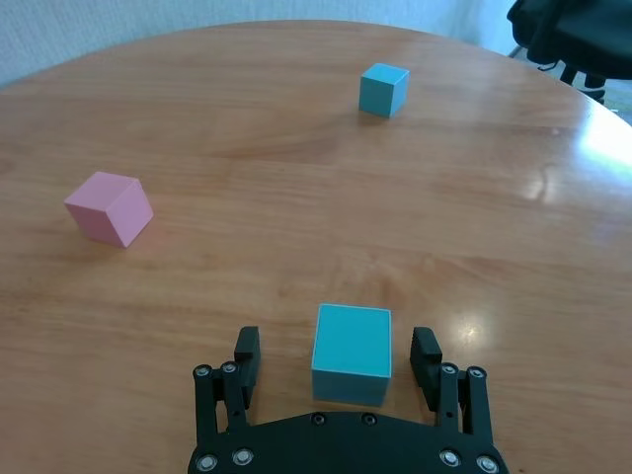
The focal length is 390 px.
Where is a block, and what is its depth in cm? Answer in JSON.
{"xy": [353, 353], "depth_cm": 14.8}
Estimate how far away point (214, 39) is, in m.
0.460
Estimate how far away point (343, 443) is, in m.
0.101
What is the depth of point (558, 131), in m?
0.308
